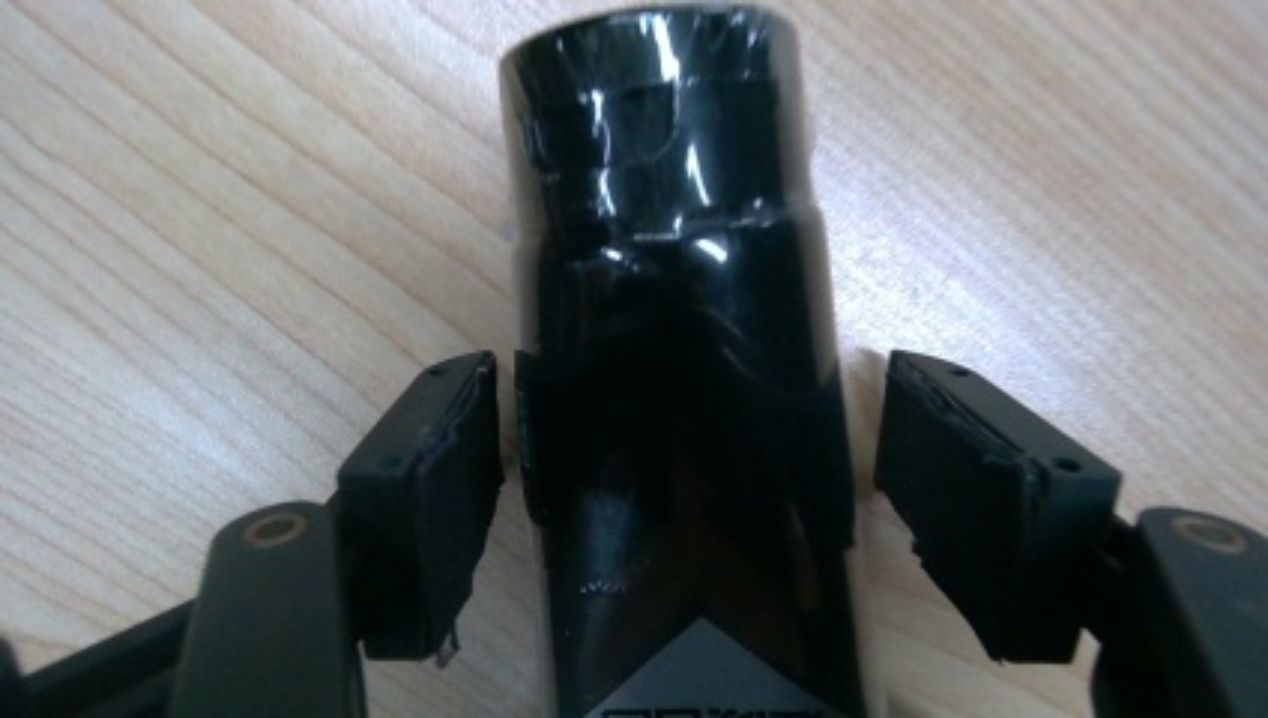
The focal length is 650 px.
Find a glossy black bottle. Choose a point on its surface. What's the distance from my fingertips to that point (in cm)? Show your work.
Where the fingertips would meet: at (684, 396), depth ≈ 11.2 cm
Glossy black bottle: at (683, 447), depth ≈ 6.7 cm
Forward = object depth - fingertip depth = 6.7 - 11.2 = -4.5 cm
Right of the fingertips ≈ -0.4 cm
Down from the fingertips ≈ 0.3 cm
Total distance = √(forward² + right² + down²) = √((-4.5)² + (-0.4)² + 0.3²) = 4.5 cm
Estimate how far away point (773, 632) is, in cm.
6.9
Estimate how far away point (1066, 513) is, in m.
0.06
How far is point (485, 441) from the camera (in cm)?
8.4
